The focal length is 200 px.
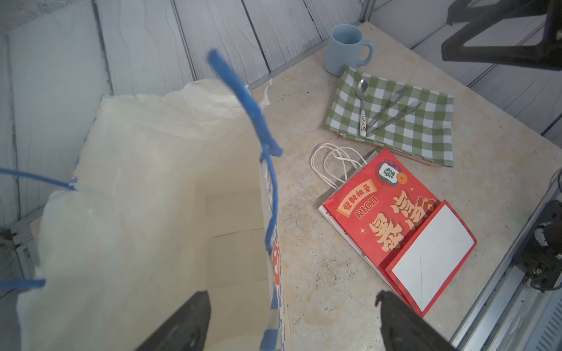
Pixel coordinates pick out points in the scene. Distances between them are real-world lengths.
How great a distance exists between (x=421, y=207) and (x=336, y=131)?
0.246 meters

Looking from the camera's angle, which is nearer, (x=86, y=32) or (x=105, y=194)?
(x=105, y=194)

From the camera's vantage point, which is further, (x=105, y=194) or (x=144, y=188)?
(x=144, y=188)

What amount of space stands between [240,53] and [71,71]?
322 mm

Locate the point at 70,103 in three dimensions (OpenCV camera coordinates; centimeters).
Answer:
(-37.8, -13.5, 34.1)

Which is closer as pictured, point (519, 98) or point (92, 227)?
point (92, 227)

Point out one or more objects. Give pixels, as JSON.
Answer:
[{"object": "blue handle", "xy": [243, 100]}]

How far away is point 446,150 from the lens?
47.8cm

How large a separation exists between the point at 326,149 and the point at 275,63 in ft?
0.993

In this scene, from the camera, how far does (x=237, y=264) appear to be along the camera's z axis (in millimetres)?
387

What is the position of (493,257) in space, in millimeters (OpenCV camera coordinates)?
(429, 139, 406)

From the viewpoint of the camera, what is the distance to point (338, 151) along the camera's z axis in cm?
47.7

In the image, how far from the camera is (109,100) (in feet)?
0.625

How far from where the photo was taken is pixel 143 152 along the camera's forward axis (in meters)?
0.228

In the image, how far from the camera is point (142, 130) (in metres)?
0.220

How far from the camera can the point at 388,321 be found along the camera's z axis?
0.276 feet

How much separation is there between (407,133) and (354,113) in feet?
0.470

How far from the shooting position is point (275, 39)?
0.539 meters
